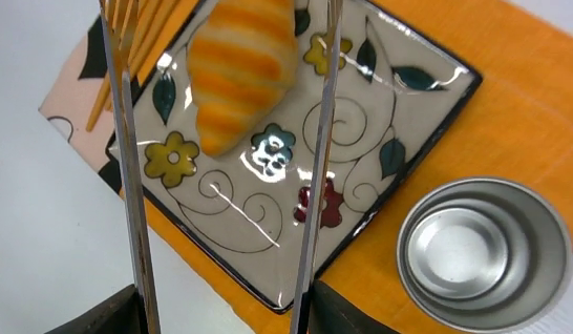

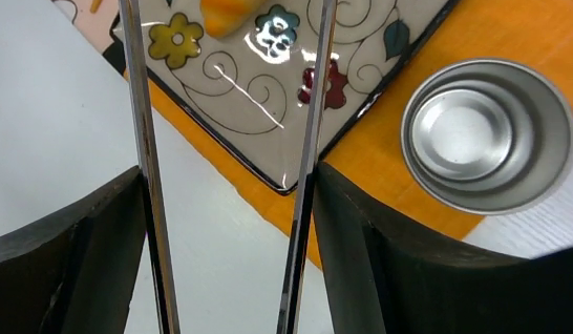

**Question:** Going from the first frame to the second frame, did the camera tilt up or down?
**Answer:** down

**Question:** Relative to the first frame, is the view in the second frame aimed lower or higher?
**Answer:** lower

